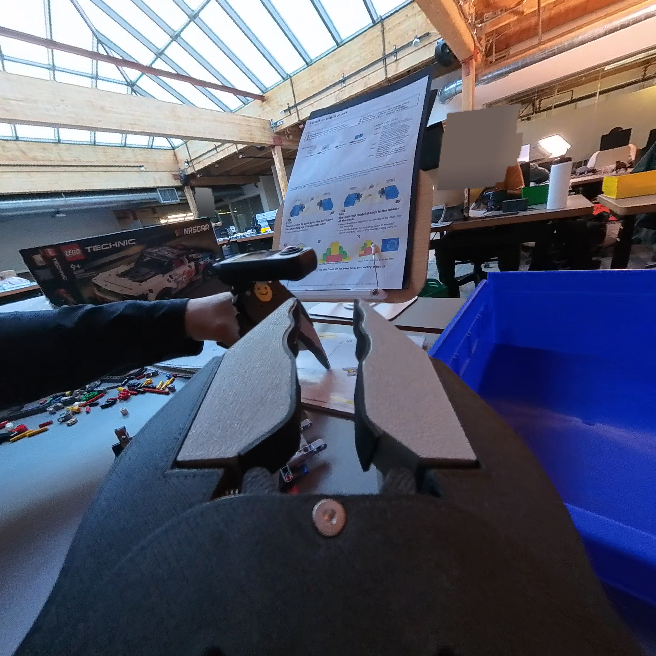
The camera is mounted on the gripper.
- nearest pick (the point at (28, 76), the point at (223, 311)): point at (223, 311)
- nearest pick (the point at (482, 240), the point at (648, 51)): point at (482, 240)
- nearest pick (the point at (287, 482), the point at (569, 288)): point at (287, 482)
